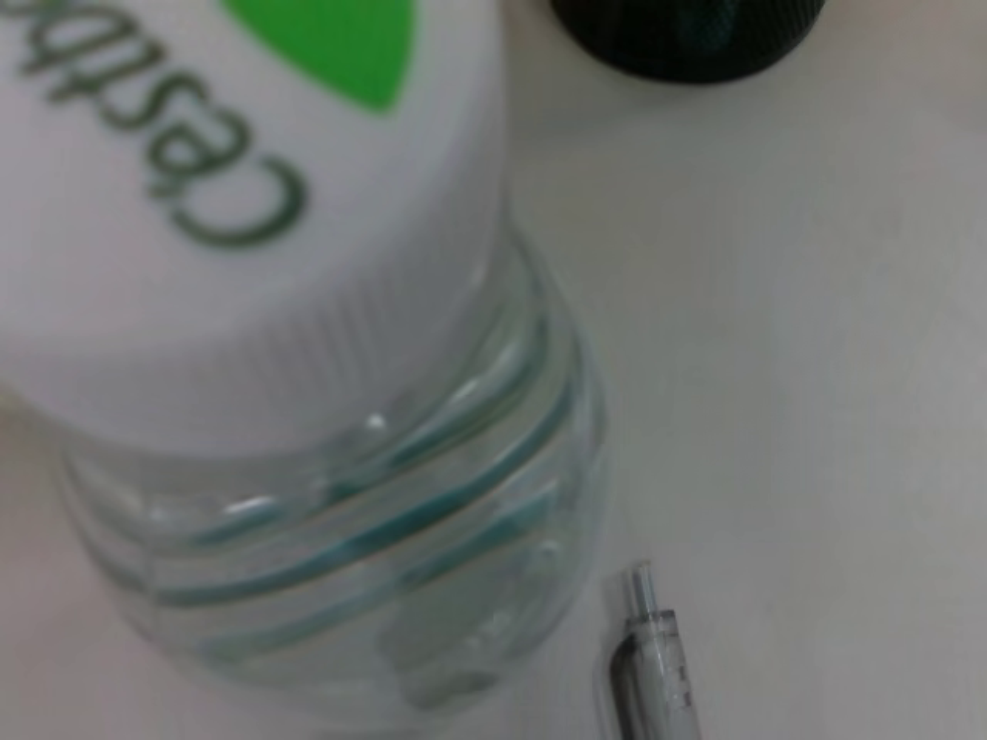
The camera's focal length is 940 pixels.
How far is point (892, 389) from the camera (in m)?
0.23
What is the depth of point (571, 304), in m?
0.23
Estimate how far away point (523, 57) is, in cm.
25.9
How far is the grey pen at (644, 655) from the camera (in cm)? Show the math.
Actual size ≈ 1.6 cm
Edge pixels: (611, 662), (683, 649)
Apparent size = sqrt((683 - 611)^2 + (662 - 649)^2) = 73 px
Depth = focal length * actual size / apparent size = 940 * 1.6 / 73 = 20.6 cm
